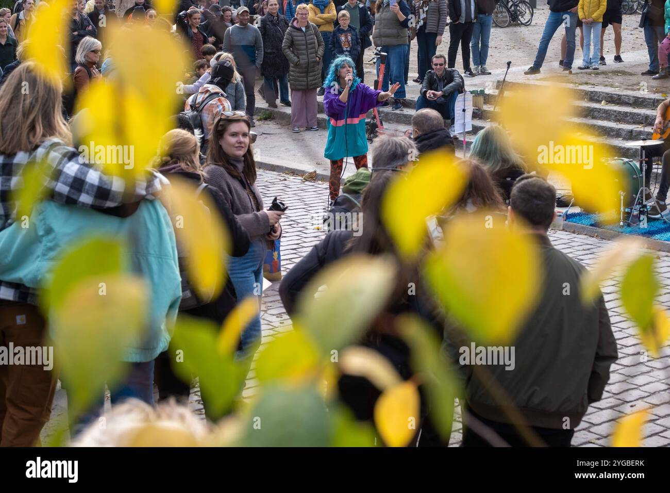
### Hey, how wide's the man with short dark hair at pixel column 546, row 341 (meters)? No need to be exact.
~0.6 m

